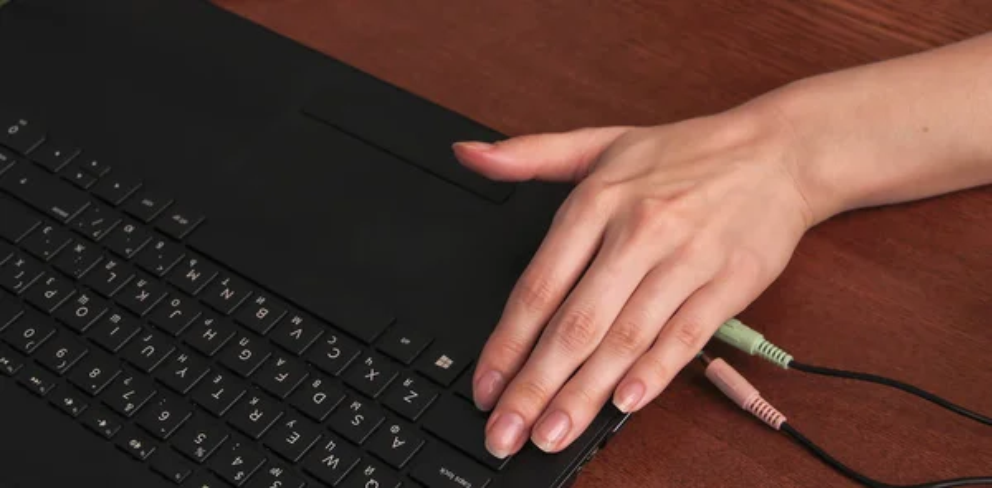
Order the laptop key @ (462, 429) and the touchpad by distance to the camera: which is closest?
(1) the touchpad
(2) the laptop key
(2) the laptop key
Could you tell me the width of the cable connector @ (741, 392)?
0.9 cm
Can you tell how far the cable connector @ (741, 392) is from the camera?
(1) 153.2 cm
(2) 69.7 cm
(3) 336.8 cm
(2) 69.7 cm
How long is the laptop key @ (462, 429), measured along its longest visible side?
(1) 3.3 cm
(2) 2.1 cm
(1) 3.3 cm
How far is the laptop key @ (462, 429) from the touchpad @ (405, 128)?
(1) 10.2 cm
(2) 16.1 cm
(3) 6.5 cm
(2) 16.1 cm
